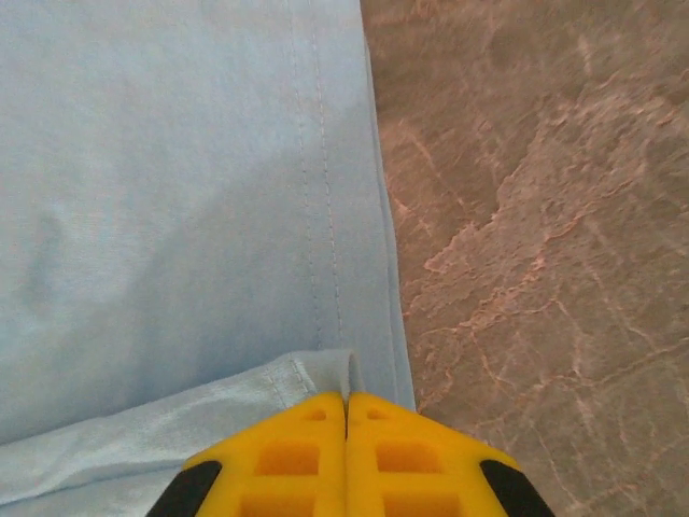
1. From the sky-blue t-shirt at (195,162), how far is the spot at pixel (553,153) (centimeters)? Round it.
approx. 11 cm
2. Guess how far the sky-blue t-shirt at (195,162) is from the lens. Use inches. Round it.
approx. 5 in
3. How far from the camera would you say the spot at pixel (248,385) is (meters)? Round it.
approx. 0.12 m
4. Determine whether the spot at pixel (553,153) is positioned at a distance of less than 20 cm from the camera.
yes
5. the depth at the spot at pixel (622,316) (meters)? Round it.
approx. 0.13 m
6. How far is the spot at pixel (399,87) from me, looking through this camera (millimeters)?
approx. 128 mm
